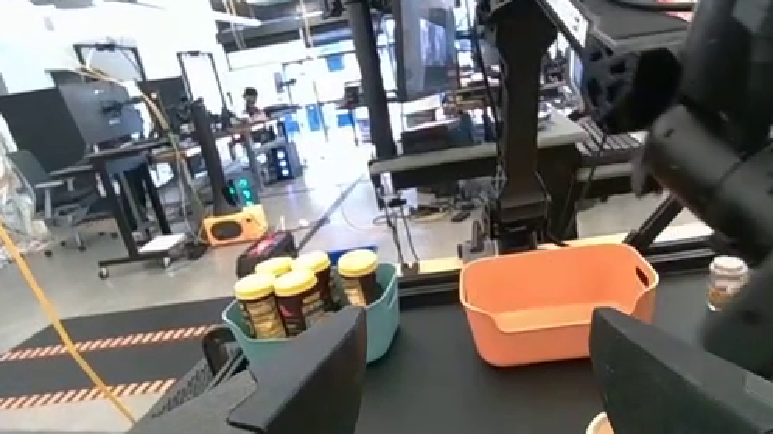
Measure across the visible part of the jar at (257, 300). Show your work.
Physical size ≈ 8.0 cm
Edges: (251, 274), (266, 338)
Size in pixels = √((266 − 251)² + (338 − 274)²) = 66 px
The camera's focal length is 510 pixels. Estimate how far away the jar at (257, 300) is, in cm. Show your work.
Distance from the camera = focal length × physical size ÷ size in pixels = 510 × 8.0 ÷ 66 = 61.8 cm
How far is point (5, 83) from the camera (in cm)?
434.9
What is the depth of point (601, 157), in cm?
104.7
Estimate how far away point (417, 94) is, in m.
1.052
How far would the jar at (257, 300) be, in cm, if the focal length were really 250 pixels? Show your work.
Distance from the camera = focal length × physical size ÷ size in pixels = 250 × 8.0 ÷ 66 = 30.3 cm
